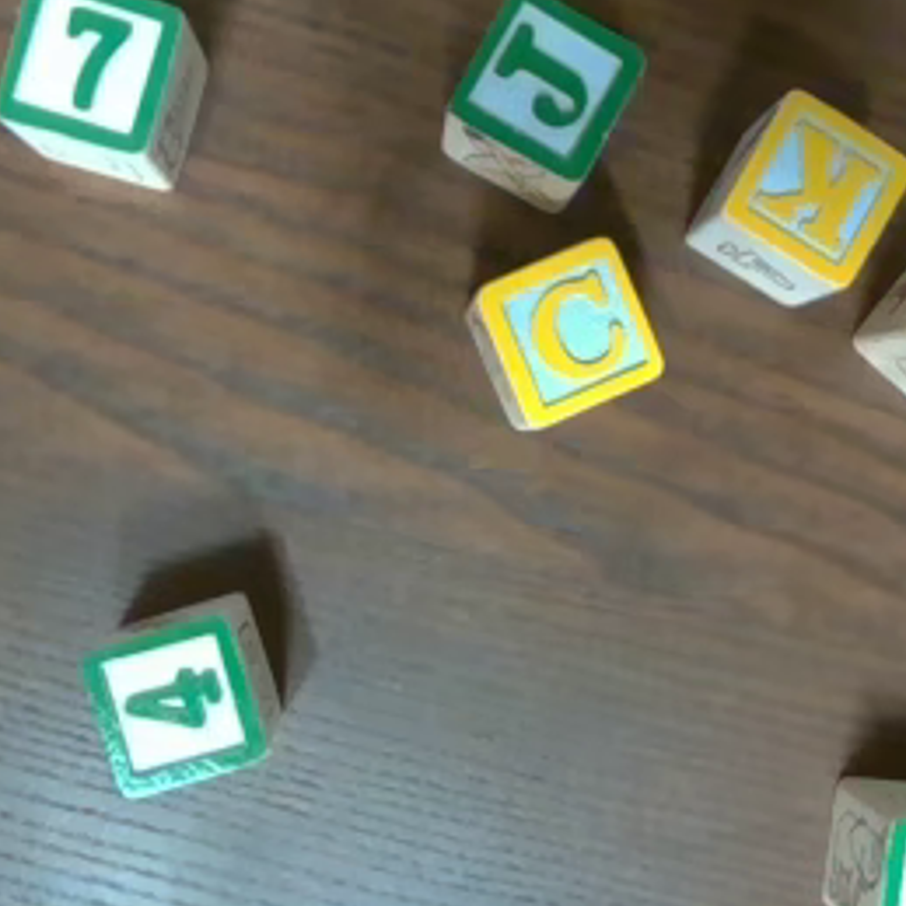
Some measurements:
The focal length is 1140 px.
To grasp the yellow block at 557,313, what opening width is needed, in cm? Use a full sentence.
The width of the yellow block at 557,313 is 3.1 centimetres.

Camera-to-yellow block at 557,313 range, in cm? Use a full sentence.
The yellow block at 557,313 appears at a camera distance of 22.2 centimetres.

